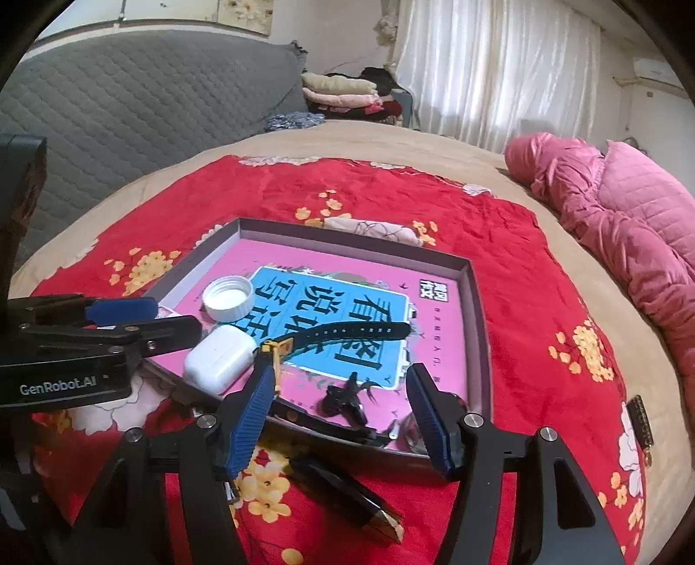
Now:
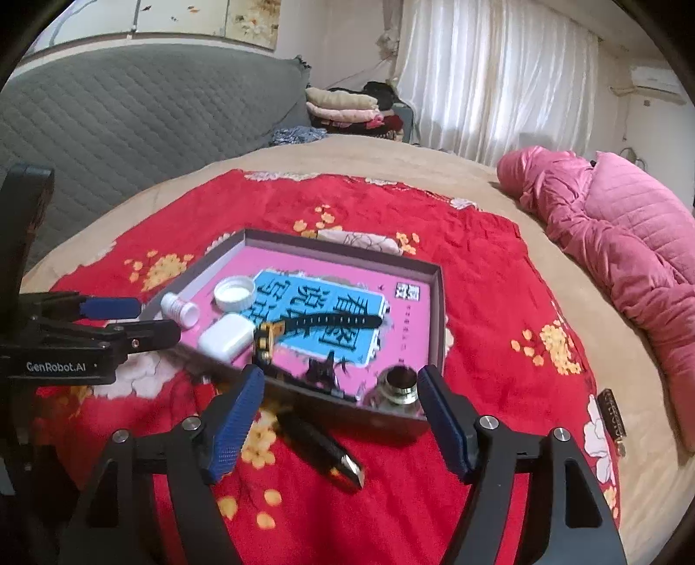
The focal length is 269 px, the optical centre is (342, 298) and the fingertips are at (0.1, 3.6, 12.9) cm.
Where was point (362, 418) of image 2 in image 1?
[396, 458]
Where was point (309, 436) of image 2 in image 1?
[330, 483]
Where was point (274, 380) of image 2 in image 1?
[283, 418]
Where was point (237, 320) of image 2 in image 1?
[232, 334]
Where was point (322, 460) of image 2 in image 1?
[349, 511]
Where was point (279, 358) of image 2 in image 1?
[288, 383]
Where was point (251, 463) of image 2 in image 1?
[261, 517]
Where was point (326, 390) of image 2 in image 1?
[349, 423]
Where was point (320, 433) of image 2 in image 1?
[344, 479]
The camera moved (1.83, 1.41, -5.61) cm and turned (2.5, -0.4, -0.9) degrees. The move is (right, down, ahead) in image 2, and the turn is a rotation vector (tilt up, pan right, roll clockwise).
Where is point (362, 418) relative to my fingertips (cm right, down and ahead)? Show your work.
Same point in image 1: (396, 458)
Lens distortion: too large to triangulate
Estimated depth ≈ 18.9 cm
Right of the camera ≈ 1.5 cm
Down from the camera ≈ 9.1 cm
From the fingertips = (right, down, depth) - fingertips = (1.5, 9.1, 18.9) - (0.1, 3.6, 12.9) = (1.4, 5.5, 6.0) cm
Would the fingertips close on that exact spot? no
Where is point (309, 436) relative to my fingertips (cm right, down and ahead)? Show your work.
Same point in image 1: (330, 483)
Lens distortion: too large to triangulate
Estimated depth ≈ 18.2 cm
Right of the camera ≈ -2.5 cm
Down from the camera ≈ 10.3 cm
From the fingertips = (right, down, depth) - fingertips = (-2.5, 10.3, 18.2) - (0.1, 3.6, 12.9) = (-2.6, 6.7, 5.3) cm
Would the fingertips close on that exact spot? no
